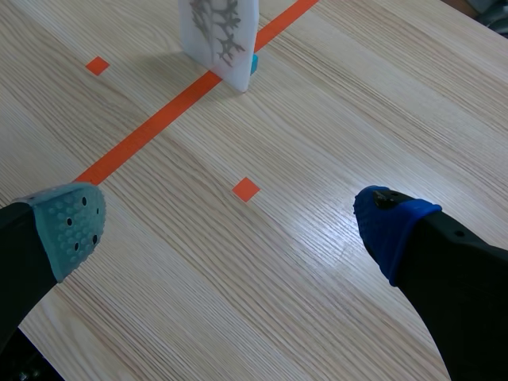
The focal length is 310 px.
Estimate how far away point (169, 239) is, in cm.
28.1
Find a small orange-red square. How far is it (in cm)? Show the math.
Pixel: (246, 188)
Edge pixels: (239, 182), (253, 196)
Apparent span = √((253 - 239)² + (196 - 182)²) = 20 px
True span ≈ 1.9 cm
Depth = focal length · true span / apparent span = 310 · 1.9 / 20 = 29.4 cm
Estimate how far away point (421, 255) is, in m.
0.084
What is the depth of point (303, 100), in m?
0.352
